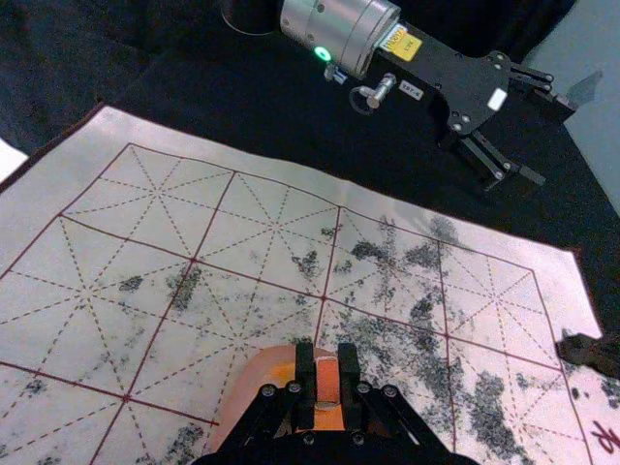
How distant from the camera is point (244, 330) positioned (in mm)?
251

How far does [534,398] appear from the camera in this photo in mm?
272

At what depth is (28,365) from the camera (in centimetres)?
20.7

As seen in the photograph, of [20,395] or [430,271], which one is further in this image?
[430,271]

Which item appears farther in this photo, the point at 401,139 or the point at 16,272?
the point at 401,139

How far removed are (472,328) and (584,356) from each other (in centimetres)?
8.8

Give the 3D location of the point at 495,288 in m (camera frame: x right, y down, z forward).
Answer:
(0.166, 0.049, 0.335)

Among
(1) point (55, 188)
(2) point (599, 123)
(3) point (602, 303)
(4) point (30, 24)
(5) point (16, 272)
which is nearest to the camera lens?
(5) point (16, 272)

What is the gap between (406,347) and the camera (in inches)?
10.78

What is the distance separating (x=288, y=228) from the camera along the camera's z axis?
0.317 m

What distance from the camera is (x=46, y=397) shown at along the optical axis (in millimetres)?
199

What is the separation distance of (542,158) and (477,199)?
7.31 inches

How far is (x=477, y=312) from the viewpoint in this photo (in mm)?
311

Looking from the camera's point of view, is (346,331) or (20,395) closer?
(20,395)

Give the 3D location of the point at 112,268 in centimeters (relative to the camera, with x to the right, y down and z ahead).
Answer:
(-13.1, 2.4, 25.5)

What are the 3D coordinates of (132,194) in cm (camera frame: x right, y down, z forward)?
(-13.8, -3.0, 30.0)

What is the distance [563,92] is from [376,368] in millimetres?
645

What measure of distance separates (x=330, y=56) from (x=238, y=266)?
173 mm

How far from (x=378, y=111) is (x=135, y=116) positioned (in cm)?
28.4

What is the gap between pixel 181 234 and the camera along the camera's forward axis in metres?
0.287

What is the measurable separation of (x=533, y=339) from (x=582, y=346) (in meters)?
0.033

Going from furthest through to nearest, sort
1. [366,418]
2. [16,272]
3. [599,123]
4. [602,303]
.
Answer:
[599,123], [602,303], [16,272], [366,418]

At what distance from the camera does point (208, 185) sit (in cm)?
32.6
